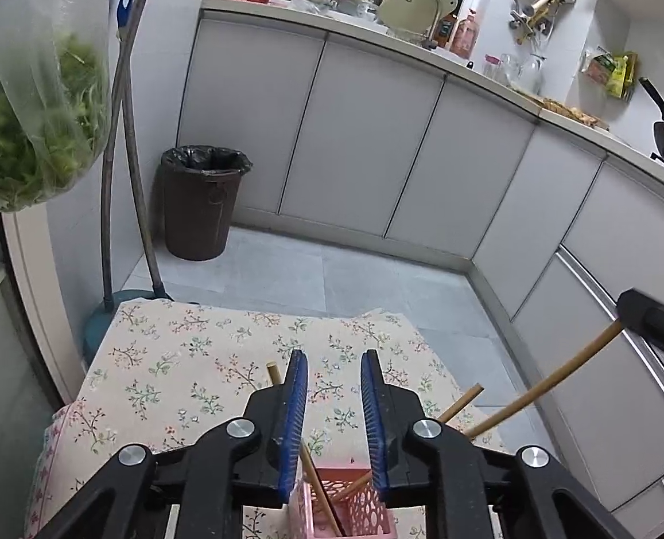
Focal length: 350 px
Along the camera's viewing axis, the bin seen at <201, 210> is 948 mm out.
The floral tablecloth seen at <199, 359> lies at a distance from the pink perforated basket seen at <345, 517> of about 271 mm.
The estimated distance from the bin seen at <201, 210> to the mop seen at <129, 129> is 455 mm.
Measured from the camera, the farther of the pink perforated basket seen at <345, 517> and the spot at pixel <441, 13> is the spot at pixel <441, 13>.
